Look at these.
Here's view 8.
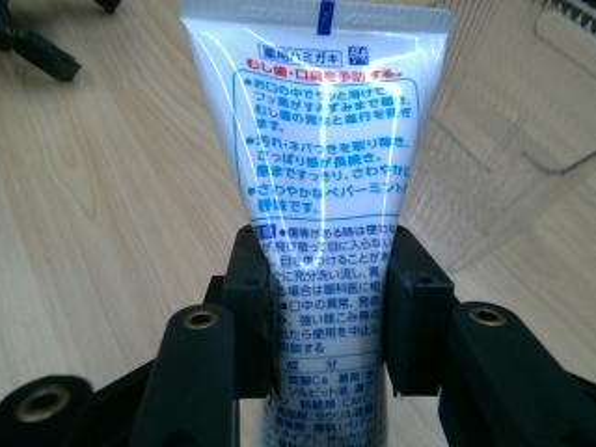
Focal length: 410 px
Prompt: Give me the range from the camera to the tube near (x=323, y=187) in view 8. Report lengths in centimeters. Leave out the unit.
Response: 8.1

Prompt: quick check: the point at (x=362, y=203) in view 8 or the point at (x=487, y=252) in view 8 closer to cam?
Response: point at (x=362, y=203) in view 8

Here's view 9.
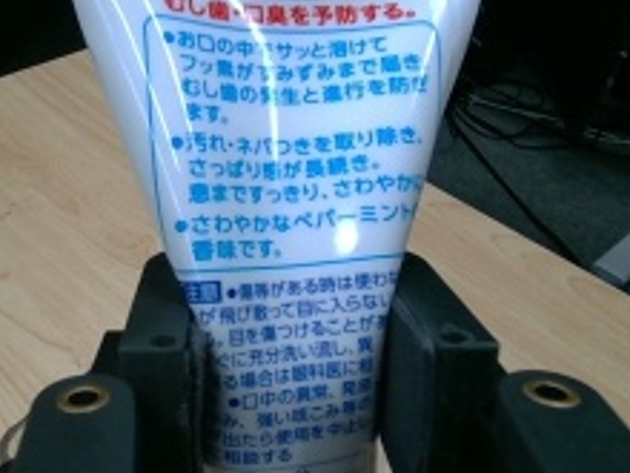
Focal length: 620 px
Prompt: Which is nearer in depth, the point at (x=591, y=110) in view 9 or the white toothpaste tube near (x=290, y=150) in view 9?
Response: white toothpaste tube near (x=290, y=150) in view 9

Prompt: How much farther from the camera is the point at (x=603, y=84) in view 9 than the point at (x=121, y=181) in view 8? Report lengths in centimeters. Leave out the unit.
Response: 140.8

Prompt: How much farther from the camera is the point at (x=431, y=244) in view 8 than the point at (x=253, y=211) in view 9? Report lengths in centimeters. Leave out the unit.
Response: 17.6

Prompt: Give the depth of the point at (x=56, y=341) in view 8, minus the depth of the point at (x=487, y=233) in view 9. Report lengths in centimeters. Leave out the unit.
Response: -16.9

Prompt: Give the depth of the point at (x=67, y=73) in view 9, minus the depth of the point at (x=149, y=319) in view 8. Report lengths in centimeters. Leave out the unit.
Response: 25.1

